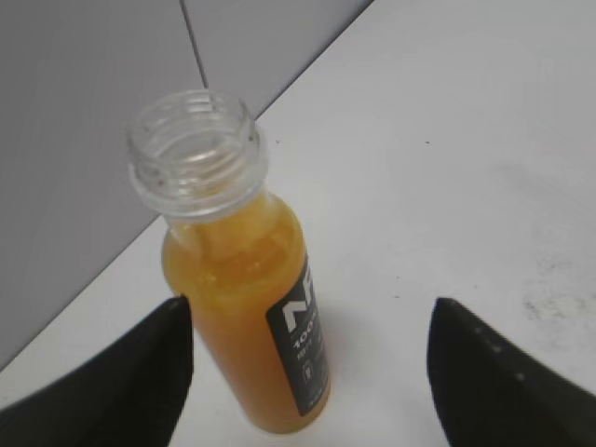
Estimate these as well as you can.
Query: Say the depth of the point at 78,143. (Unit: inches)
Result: about 11.0 inches
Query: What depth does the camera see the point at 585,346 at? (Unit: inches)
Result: about 9.7 inches
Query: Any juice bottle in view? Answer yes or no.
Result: yes
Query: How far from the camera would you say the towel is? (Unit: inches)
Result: I can't spot any towel.
